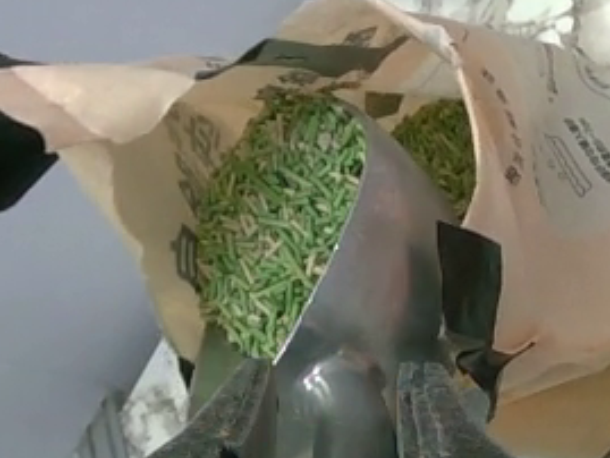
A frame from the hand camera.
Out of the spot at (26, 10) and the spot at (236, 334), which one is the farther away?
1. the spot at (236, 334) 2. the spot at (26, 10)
2.
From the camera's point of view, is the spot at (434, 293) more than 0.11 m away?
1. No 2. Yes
2.
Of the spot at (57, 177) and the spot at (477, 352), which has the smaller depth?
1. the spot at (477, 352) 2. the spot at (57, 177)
1.
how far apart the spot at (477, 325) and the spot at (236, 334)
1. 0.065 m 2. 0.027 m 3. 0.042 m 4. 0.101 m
1.
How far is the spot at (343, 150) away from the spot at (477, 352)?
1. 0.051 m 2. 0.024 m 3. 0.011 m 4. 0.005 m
1.
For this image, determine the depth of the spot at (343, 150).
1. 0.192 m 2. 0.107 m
1.
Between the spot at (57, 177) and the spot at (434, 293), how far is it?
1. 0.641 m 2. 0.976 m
1.
